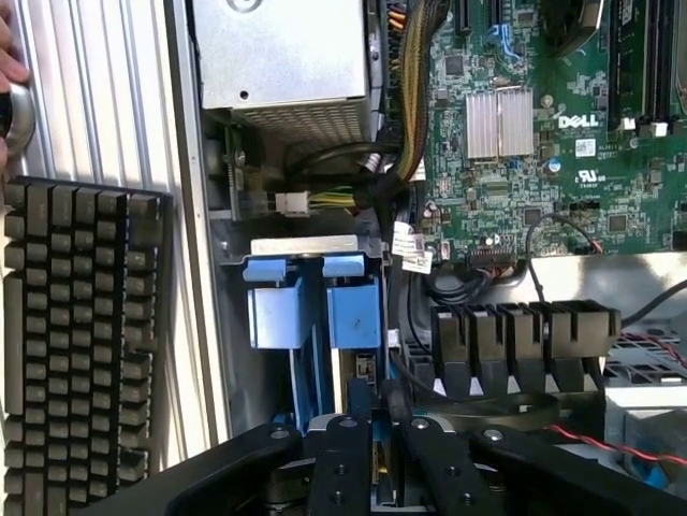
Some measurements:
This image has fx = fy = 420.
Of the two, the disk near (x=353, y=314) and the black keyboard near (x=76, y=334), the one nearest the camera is the disk.
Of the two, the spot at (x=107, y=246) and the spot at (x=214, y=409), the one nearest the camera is the spot at (x=214, y=409).
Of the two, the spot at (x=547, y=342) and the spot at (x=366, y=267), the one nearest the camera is the spot at (x=366, y=267).
